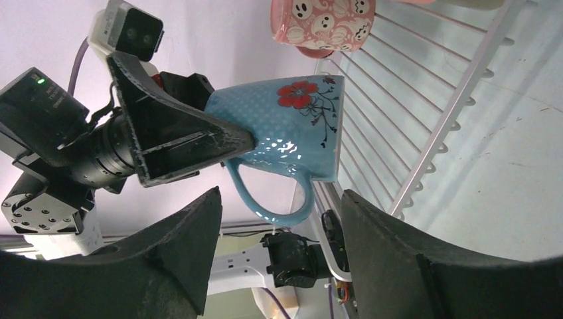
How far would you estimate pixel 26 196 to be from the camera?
10.57 inches

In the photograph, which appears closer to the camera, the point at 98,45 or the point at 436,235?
the point at 98,45

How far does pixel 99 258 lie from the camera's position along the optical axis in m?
0.061

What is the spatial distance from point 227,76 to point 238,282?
40.1cm

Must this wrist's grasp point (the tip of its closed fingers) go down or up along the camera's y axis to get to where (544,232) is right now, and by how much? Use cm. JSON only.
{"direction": "down", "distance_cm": 3.9}

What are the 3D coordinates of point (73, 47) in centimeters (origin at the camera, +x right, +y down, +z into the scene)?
(-37.5, -20.0, 50.4)

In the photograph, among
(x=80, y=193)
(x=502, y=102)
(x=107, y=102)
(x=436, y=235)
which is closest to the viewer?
(x=502, y=102)

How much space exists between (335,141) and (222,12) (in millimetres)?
451

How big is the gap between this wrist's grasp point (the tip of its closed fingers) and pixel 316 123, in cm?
5.8

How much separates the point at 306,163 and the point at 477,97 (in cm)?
19.7

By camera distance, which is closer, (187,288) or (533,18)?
(187,288)

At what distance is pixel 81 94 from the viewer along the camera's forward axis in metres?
0.553

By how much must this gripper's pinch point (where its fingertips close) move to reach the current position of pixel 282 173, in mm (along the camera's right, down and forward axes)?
(1, -7, 60)

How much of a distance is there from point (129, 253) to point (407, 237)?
74 mm

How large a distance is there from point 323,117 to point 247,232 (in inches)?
29.03

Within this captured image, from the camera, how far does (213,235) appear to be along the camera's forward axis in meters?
0.125

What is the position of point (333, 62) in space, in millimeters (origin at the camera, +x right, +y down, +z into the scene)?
(100, -194, 573)

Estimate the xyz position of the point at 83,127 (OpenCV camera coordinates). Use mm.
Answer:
(-182, -29, 258)

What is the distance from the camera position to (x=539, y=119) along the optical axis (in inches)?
8.71

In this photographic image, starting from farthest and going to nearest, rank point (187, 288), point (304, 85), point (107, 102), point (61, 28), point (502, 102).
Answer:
point (107, 102) → point (61, 28) → point (502, 102) → point (304, 85) → point (187, 288)

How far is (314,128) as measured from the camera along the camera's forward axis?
18.5cm

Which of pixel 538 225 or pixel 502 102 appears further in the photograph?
pixel 502 102

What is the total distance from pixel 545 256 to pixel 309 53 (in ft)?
1.233

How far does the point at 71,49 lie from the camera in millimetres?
505

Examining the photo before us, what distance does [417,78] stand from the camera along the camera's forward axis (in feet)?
1.148

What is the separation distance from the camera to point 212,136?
201mm

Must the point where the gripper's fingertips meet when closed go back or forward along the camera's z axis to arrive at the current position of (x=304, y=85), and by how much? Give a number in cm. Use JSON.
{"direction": "forward", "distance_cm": 4.8}
